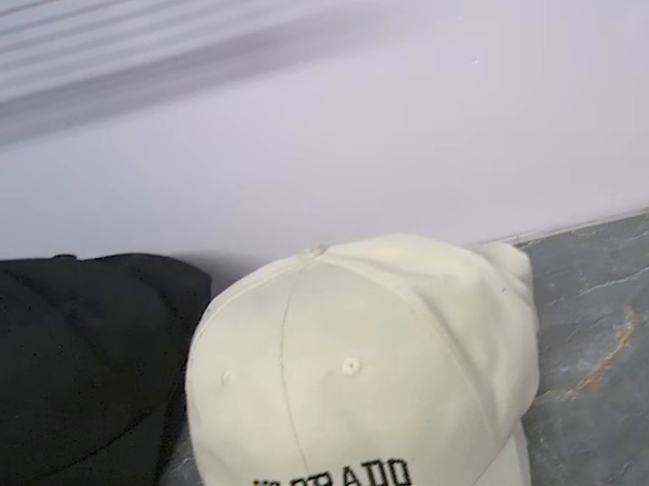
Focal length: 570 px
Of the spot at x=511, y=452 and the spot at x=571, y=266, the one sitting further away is the spot at x=571, y=266.
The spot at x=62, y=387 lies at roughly 38.3 cm from the camera.
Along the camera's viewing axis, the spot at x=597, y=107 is 39.9 cm out.
